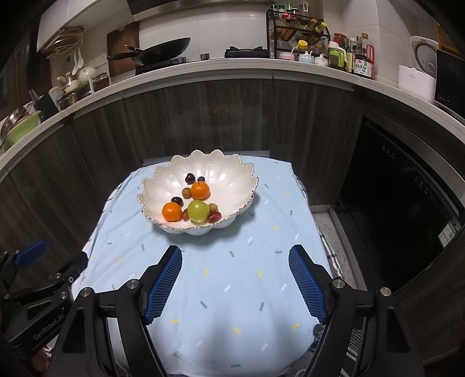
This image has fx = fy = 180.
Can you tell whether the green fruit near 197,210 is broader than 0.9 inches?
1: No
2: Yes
2: Yes
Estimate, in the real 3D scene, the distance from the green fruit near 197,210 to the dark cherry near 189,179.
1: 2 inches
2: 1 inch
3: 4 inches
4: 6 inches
4: 6 inches
